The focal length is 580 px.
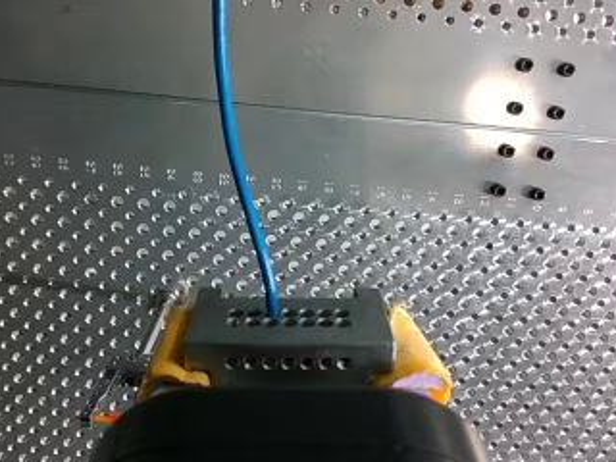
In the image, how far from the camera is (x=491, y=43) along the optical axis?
42.0cm

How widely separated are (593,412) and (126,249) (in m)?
0.422

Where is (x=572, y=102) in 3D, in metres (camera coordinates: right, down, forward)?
(0.191, -0.093, 0.435)

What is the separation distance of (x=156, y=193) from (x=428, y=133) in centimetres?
20.8

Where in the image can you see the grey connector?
(289, 337)

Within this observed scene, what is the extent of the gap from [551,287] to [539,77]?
0.165 m

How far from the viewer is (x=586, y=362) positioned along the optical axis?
49.8 cm

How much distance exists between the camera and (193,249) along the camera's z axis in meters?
0.451

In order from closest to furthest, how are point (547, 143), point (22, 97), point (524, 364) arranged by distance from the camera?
1. point (22, 97)
2. point (547, 143)
3. point (524, 364)

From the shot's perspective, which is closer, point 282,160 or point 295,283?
point 282,160

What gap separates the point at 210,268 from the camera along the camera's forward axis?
17.98 inches

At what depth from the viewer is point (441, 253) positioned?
46.4 cm

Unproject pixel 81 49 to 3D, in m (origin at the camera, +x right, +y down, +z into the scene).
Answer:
(-0.159, -0.128, 0.405)

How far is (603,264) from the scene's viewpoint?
0.473 meters

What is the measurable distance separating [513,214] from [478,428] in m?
0.192

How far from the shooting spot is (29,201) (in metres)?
0.434

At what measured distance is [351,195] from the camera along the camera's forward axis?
446mm

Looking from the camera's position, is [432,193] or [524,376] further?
[524,376]
